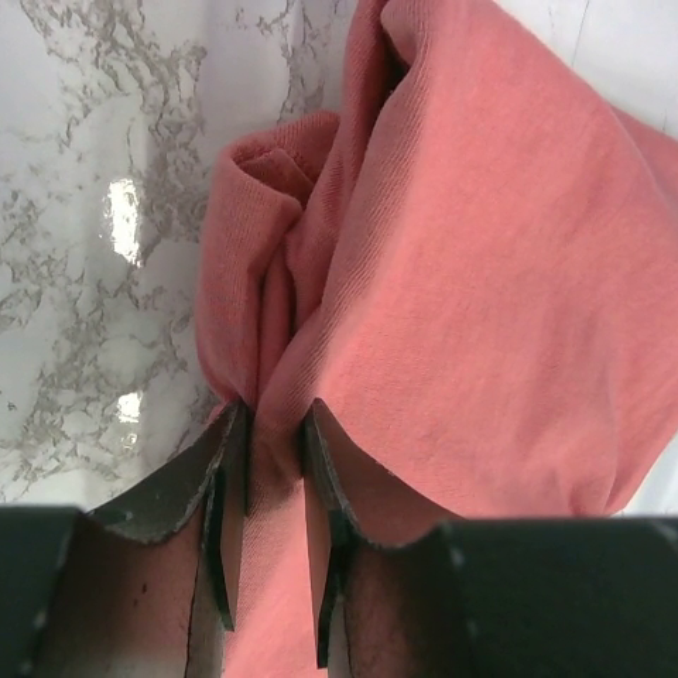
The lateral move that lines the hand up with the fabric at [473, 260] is 6.3 cm right.
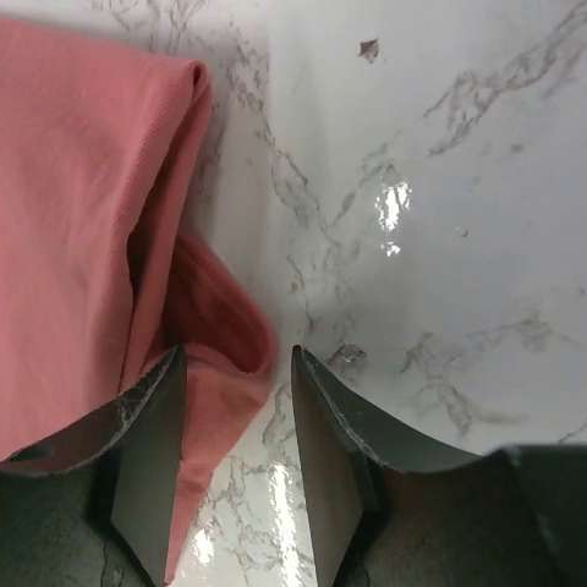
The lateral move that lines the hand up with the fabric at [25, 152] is 7.1 cm left.
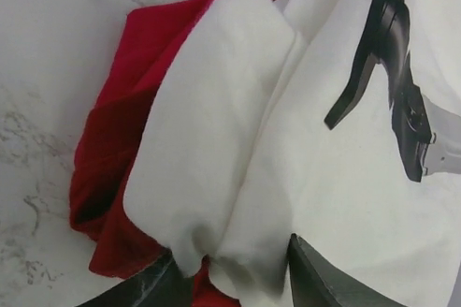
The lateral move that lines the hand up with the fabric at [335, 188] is 4.1 cm right.
